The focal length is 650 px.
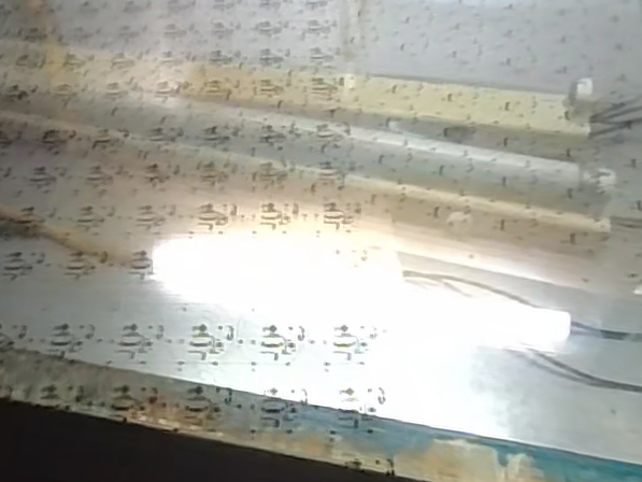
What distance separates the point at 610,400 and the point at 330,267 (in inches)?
10.40

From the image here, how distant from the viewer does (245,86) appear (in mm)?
407

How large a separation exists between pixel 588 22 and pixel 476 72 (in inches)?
3.81

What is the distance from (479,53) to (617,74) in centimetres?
8.3

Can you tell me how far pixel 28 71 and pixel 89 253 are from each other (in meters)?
0.163

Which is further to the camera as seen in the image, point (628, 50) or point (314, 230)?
point (628, 50)

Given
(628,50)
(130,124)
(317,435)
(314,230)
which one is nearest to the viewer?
(317,435)

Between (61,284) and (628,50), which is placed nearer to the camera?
(61,284)

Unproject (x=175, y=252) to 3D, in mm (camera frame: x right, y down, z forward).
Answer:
(-76, 5, 329)

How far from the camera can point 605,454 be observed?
479 millimetres

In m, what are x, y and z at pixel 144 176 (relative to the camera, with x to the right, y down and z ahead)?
(-0.103, -0.038, 0.361)

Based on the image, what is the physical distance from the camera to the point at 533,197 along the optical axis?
1.216 ft

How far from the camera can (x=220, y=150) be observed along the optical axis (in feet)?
1.232

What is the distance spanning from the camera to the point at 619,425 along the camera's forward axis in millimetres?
490

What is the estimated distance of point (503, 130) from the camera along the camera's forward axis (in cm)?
39.8

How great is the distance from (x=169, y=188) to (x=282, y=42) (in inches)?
5.63

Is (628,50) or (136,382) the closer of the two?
(136,382)

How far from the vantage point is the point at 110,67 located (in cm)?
40.8

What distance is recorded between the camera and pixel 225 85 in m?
0.407

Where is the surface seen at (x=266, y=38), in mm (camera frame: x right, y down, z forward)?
(-39, -141, 433)

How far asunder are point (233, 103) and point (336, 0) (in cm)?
12.6

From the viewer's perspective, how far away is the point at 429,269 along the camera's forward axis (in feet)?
1.111

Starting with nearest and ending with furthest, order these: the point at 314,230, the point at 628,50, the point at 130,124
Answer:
1. the point at 314,230
2. the point at 130,124
3. the point at 628,50
